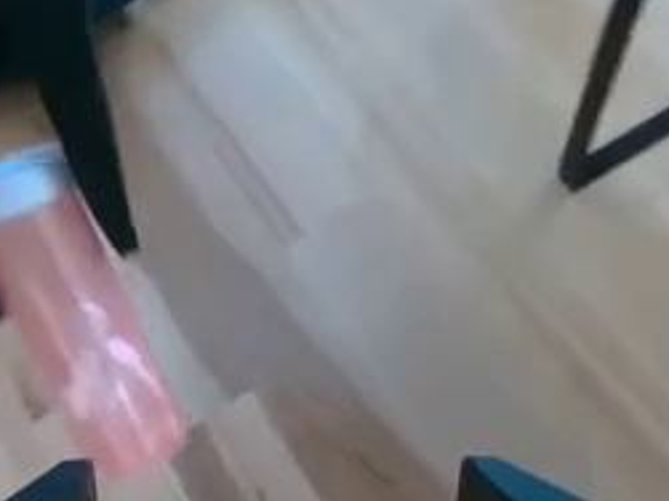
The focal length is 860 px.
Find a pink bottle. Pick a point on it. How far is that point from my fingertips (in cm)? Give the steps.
Where the fingertips would meet: pixel (292, 492), depth ≈ 10.9 cm
Pink bottle: pixel (17, 209), depth ≈ 16.5 cm
Forward = object depth - fingertip depth = 16.5 - 10.9 = 5.6 cm
Right of the fingertips ≈ -4.7 cm
Down from the fingertips ≈ -4.5 cm
Total distance = √(forward² + right² + down²) = √(5.6² + (-4.7)² + (-4.5)²) = 8.6 cm
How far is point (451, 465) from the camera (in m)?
0.329
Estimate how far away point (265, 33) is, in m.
0.418
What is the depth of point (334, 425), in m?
0.344
